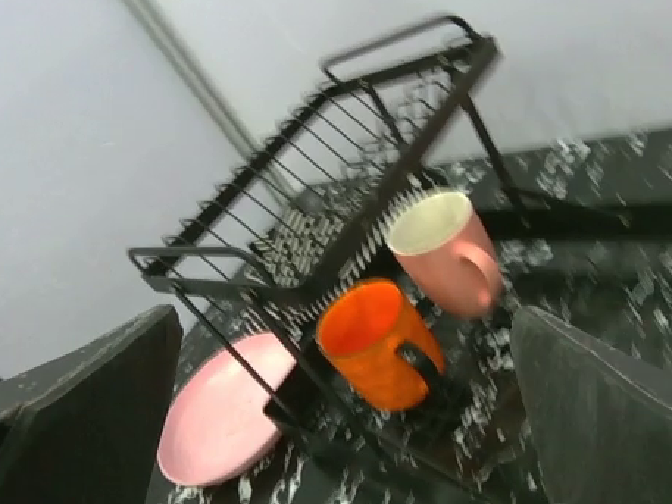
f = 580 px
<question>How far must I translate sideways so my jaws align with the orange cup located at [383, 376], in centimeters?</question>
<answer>Should be 2.8 cm to the right.</answer>
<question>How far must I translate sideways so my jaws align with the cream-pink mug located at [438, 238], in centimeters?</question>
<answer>Should be 7.8 cm to the right.</answer>
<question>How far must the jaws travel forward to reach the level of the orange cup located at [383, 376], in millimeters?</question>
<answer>Roughly 140 mm.</answer>
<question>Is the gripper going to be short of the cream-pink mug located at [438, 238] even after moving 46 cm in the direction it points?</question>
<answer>Nope</answer>
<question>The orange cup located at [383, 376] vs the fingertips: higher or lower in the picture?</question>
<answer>The orange cup located at [383, 376] is lower in the picture.</answer>
